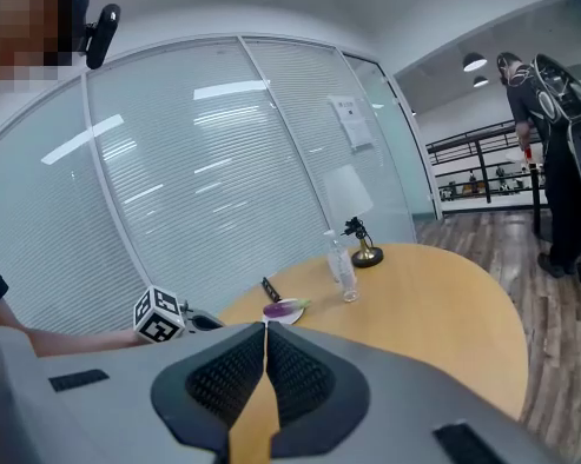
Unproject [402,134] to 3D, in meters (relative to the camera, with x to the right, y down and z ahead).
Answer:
(1.486, -1.264, 2.016)

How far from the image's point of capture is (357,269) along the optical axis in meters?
0.687

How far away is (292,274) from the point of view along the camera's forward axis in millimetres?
869

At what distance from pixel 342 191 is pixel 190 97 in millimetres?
1013

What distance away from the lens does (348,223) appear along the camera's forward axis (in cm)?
68.9

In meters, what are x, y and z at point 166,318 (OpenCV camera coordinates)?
(-0.195, 0.139, 0.226)

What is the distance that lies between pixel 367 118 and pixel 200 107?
4.840 feet

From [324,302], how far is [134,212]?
36.82 inches

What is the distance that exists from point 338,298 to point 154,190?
0.947 m

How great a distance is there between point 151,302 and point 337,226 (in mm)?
1167

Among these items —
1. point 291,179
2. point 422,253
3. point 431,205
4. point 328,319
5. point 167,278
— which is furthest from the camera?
point 431,205

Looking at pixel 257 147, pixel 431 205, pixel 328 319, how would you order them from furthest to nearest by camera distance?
pixel 431 205 > pixel 257 147 > pixel 328 319

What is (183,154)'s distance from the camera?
79.3 cm

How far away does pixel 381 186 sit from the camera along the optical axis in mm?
1540

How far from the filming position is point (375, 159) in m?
1.521

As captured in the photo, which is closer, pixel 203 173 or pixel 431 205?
pixel 203 173

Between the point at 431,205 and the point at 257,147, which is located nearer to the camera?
the point at 257,147

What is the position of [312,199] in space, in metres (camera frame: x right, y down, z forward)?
(0.148, -0.212, 1.159)

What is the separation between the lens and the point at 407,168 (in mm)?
2164

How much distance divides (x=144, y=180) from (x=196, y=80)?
711mm

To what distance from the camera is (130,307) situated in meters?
0.638

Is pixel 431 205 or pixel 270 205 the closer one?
pixel 270 205

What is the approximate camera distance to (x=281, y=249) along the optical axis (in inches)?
40.91
